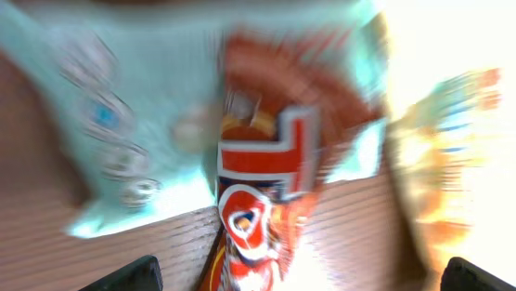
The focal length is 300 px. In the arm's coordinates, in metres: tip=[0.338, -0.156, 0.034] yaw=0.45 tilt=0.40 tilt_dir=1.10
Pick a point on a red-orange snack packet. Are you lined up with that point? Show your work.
Red-orange snack packet: at (255, 223)
Where the gripper would land: (279, 244)
Error right in the image ≈ -0.009 m
Error up in the image ≈ 0.010 m
Image right, in the arm's axes = (cos(yaw), sin(yaw)) = (cos(0.45), sin(0.45)) = (0.900, 0.435)
Image up, in the arm's axes = (-sin(yaw), cos(yaw)) = (-0.435, 0.900)
Move = error right · image right + error up · image up = -0.009 · (0.900, 0.435) + 0.010 · (-0.435, 0.900) = (-0.012, 0.005) m
New position = tip + move = (0.338, -0.156) + (-0.012, 0.005) = (0.326, -0.151) m
Length of the move = √((-0.012)² + 0.005²) = 0.013 m
Lined up (within 0.02 m)? 0.013 < 0.02, so yes
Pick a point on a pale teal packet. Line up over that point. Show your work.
Pale teal packet: at (102, 121)
Where the gripper would land: (279, 244)
Error right in the image ≈ -0.060 m
Error up in the image ≈ 0.046 m
Image right, in the arm's axes = (cos(yaw), sin(yaw)) = (cos(0.45), sin(0.45)) = (0.900, 0.435)
Image up, in the arm's axes = (-sin(yaw), cos(yaw)) = (-0.435, 0.900)
Move = error right · image right + error up · image up = -0.060 · (0.900, 0.435) + 0.046 · (-0.435, 0.900) = (-0.074, 0.015) m
New position = tip + move = (0.338, -0.156) + (-0.074, 0.015) = (0.264, -0.141) m
Length of the move = √((-0.074)² + 0.015²) = 0.076 m
Lined up already (within 0.02 m)? 0.076 ≥ 0.02, so no
